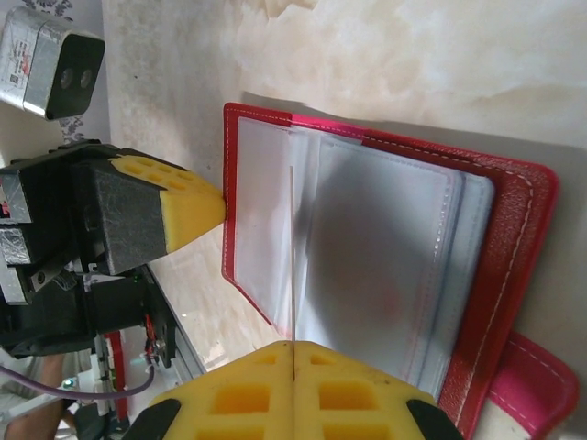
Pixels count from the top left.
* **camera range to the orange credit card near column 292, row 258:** 159 mm.
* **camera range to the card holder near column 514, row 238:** 83 mm.
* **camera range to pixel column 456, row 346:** 98 mm.
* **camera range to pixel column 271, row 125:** 160 mm.
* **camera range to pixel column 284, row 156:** 154 mm.
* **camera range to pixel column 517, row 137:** 84 mm.
